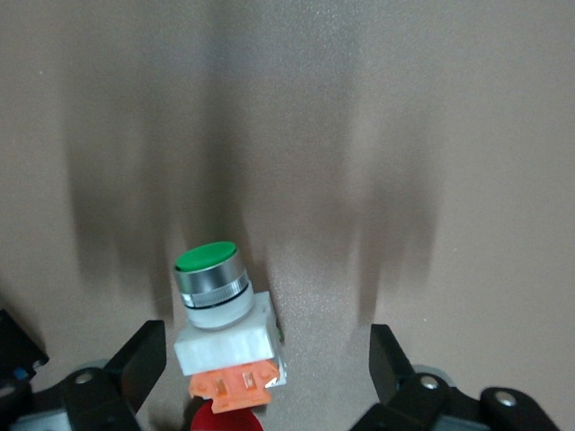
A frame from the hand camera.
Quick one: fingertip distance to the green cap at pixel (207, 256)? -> about 0.062 m
